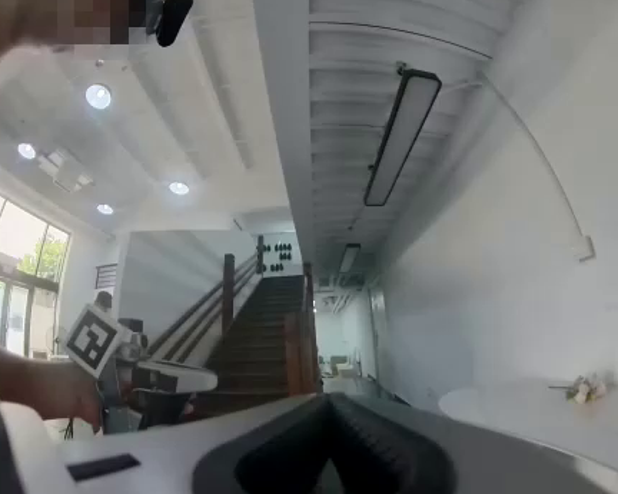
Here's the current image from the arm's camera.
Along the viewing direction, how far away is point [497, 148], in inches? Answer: Depth: 40.8 in.
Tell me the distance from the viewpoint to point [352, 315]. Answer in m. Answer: 5.308 m, roughly.
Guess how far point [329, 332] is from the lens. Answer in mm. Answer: I'd say 5396 mm.
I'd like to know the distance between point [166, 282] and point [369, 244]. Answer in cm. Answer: It's about 302.9 cm.
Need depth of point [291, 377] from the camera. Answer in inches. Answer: 46.6 in from the camera.
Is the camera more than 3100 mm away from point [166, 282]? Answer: no
